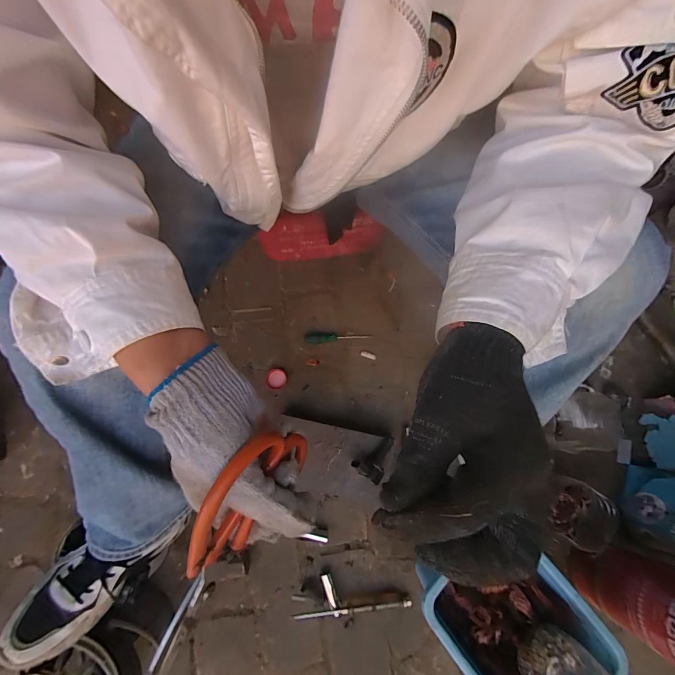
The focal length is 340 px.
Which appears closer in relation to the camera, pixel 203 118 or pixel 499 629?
pixel 203 118

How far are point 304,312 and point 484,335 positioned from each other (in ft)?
1.89

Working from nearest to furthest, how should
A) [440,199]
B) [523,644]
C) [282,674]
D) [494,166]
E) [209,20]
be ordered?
[209,20] → [494,166] → [440,199] → [523,644] → [282,674]

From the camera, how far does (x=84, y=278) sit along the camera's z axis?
0.23 meters

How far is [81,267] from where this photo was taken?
22.6cm

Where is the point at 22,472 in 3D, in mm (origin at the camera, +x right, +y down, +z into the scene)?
(-597, 255, 651)

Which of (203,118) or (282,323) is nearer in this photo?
(203,118)

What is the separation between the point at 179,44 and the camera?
6.34 inches

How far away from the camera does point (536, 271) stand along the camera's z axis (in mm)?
220

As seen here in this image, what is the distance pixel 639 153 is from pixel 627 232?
0.05 m

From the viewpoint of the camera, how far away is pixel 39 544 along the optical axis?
0.62m

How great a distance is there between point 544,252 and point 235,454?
23.8cm

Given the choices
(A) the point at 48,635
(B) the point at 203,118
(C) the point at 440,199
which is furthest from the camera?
(A) the point at 48,635

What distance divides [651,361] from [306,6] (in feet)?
3.04

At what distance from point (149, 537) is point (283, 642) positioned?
34.1 cm

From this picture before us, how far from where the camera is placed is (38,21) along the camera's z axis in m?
0.20

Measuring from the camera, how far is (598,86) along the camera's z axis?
22.1 cm

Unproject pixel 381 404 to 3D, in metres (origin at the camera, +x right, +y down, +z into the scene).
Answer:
(0.091, 0.137, 0.708)

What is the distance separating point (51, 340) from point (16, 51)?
0.18 metres

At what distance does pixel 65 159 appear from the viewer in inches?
8.80

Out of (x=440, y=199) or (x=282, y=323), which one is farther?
(x=282, y=323)

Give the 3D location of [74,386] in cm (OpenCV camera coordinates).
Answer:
(-23.5, 4.4, 30.8)

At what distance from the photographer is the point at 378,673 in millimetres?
598
